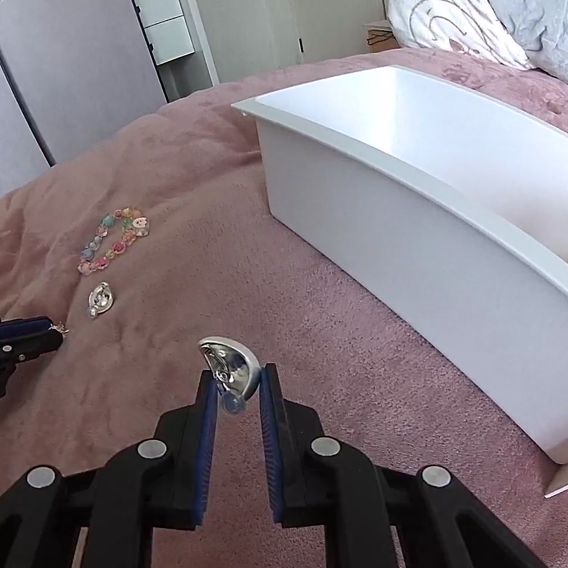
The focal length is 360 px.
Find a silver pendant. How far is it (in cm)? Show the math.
Pixel: (234, 366)
Opposite edges: (222, 336), (246, 402)
Apparent size = sqrt((246 - 222)^2 + (402 - 336)^2) = 70 px
Actual size: about 2.5 cm
Depth = focal length * actual size / apparent size = 360 * 2.5 / 70 = 12.9 cm
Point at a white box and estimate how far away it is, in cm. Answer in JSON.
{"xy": [532, 260], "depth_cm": 9.5}
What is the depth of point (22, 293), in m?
0.295
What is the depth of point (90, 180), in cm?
37.9
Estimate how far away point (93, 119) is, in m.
1.355
